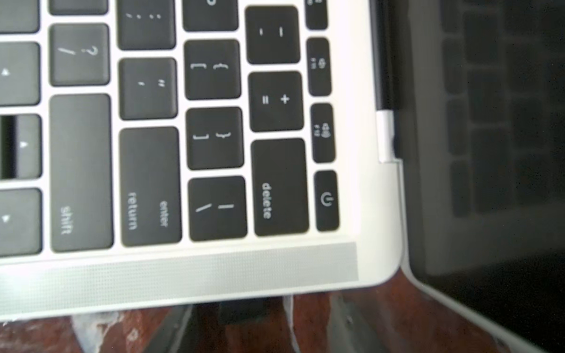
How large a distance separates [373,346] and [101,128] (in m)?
0.086

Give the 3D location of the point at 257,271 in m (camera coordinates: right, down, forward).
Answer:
(-0.008, 0.025, 0.096)

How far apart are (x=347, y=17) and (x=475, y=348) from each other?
111mm

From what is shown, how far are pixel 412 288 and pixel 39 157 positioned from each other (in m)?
0.120

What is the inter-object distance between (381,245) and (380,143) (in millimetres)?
29

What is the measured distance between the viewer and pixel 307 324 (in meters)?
0.108

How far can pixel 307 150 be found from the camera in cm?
9.6

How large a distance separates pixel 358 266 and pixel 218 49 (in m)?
0.073

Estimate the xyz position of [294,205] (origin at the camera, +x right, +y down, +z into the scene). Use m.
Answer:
(0.003, 0.007, 0.096)

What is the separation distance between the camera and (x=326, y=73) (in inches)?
3.72

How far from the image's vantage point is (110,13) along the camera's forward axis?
83 millimetres

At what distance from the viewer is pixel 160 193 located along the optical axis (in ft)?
0.294

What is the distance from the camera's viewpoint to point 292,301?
0.351 ft

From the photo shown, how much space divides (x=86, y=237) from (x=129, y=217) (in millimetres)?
12

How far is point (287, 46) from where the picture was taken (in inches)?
3.63

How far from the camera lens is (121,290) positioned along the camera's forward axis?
0.090 m

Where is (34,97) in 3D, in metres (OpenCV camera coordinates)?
(-0.069, -0.020, 0.082)

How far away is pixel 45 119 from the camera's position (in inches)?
3.26
